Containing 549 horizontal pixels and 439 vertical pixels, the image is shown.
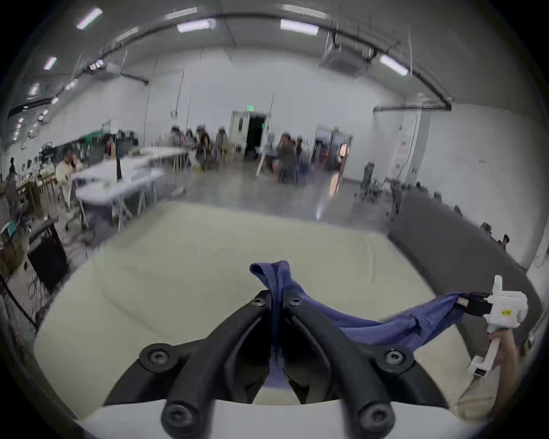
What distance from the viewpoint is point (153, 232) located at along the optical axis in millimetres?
748

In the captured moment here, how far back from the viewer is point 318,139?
6111mm

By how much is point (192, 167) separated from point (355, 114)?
265.39 inches

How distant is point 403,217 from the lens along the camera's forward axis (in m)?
1.080

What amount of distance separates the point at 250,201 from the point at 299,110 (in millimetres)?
5139

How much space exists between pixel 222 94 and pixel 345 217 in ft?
20.973

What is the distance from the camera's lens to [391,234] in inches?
47.41

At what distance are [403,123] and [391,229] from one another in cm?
804.2

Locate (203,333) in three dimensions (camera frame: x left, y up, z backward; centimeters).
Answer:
(21.8, -34.7, -38.7)

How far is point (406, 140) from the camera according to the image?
17.202ft

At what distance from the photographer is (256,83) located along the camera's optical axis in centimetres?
491.2

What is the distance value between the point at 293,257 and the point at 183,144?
4528 mm

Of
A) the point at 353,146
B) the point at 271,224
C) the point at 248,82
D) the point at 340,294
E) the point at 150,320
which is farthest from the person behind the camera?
the point at 353,146

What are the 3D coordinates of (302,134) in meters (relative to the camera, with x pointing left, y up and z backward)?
(-1.124, 3.487, -5.997)

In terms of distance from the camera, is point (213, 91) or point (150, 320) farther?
point (213, 91)

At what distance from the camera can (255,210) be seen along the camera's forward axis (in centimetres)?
241.7

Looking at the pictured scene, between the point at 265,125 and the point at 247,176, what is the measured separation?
3059 mm

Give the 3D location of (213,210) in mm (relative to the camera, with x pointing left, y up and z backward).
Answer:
(444, 69, -1121)

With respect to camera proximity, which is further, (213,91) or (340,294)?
(213,91)

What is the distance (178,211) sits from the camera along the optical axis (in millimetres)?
1018

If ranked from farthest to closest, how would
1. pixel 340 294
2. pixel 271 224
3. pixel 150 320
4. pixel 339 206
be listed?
pixel 339 206
pixel 271 224
pixel 340 294
pixel 150 320

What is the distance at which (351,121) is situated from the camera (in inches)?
223.45

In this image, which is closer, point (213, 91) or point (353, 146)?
point (213, 91)
